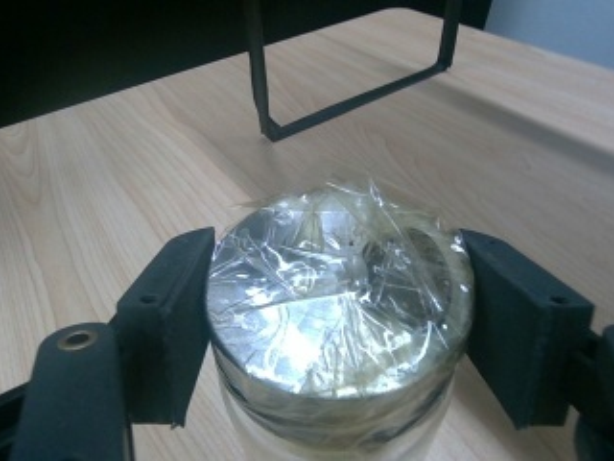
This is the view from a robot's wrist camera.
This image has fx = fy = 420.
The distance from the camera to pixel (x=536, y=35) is 58.2in.
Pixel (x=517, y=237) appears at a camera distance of 11.1in.
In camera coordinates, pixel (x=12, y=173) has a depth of 14.3in.
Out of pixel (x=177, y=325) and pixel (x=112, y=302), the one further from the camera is pixel (x=112, y=302).
